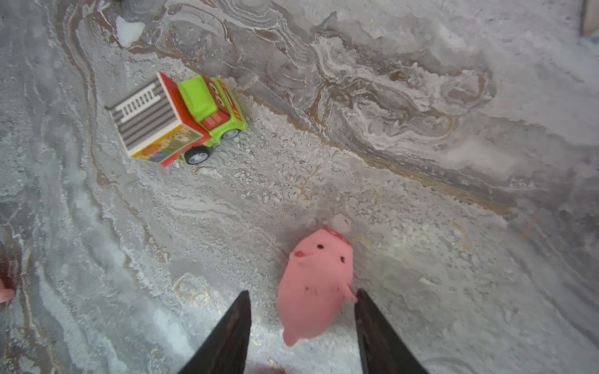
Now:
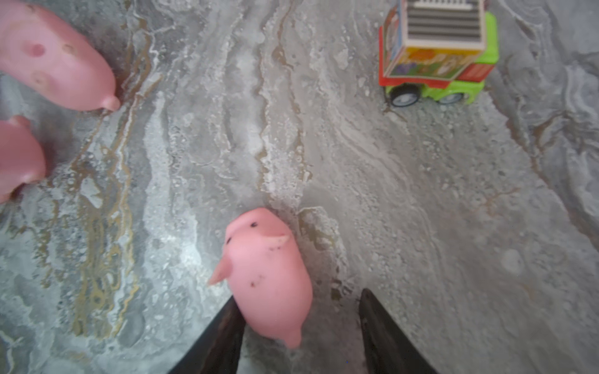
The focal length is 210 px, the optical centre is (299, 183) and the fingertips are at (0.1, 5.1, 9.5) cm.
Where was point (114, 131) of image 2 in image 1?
[21, 312]
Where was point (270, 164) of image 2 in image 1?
[137, 265]
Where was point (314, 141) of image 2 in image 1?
[158, 227]
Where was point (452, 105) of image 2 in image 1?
[241, 133]
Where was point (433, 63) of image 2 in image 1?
[169, 143]
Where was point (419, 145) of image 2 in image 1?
[233, 180]
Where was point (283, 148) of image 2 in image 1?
[140, 247]
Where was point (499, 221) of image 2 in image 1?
[317, 199]
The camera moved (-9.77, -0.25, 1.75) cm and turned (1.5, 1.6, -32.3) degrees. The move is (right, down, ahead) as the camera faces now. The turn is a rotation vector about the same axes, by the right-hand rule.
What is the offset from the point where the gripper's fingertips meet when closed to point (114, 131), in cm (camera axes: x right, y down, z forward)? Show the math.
Match in image 1: (21, 312)
Lens distortion: small
Without the rotation = (21, 312) rotated by (-1.5, -1.6, 32.3) degrees = (-27, 145)
Shift in x = -27 - 114 = -141 px
Pixels from centre = -27 - 299 = -326 px
Depth = (focal length * move right - pixels from centre * move ahead) / shift = (210 * (-9.77) - (-326) * 1.75) / (-141) = (-2051.7 - (-570.5)) / (-141) = -1481.2 / (-141) = 10.5 cm
Right of the camera: about -9.3 cm
Down from the camera: about -2.4 cm
From the fingertips = (right, down, depth) - fingertips = (-9.3, -2.4, 10.5) - (0.1, 5.1, 9.5) = (-9.4, -7.5, 1.0) cm
Is that point where the fingertips would close? no
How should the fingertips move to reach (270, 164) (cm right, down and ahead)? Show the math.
Match in image 1: (137, 265)
Lens distortion: small
Without the rotation = (137, 265) rotated by (-1.5, -1.6, 32.3) degrees = (106, 169)
Shift in x = 106 - 270 = -164 px
Pixels from centre = 106 - 299 = -193 px
Depth = (focal length * move right - pixels from centre * move ahead) / shift = (210 * (-9.77) - (-193) * 1.75) / (-164) = (-2051.7 - (-337.75)) / (-164) = -1713.95 / (-164) = 10.5 cm
Right of the camera = (x - centre x) * depth / focal length = (270 - 299) * 10.5 / 210 = -1.4 cm
Down from the camera = (y - centre y) * depth / focal length = (164 - 183) * 10.5 / 210 = -0.9 cm
From the fingertips = (right, down, depth) - fingertips = (-1.4, -0.9, 10.5) - (0.1, 5.1, 9.5) = (-1.5, -6.0, 1.0) cm
Is that point where the fingertips would close? no
